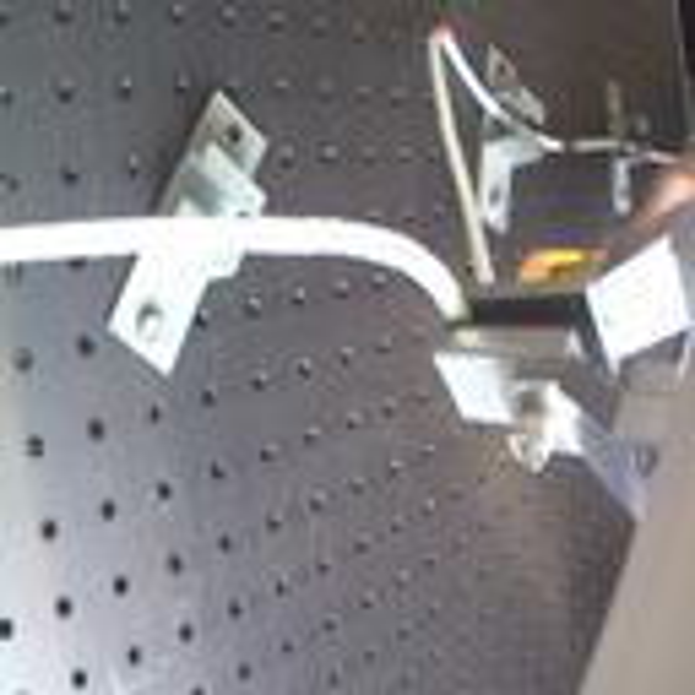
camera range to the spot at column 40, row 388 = 19.1 centimetres
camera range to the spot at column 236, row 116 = 23.4 centimetres
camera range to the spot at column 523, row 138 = 32.9 centimetres
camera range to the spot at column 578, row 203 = 41.8 centimetres
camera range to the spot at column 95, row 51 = 19.9 centimetres
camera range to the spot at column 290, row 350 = 25.9 centimetres
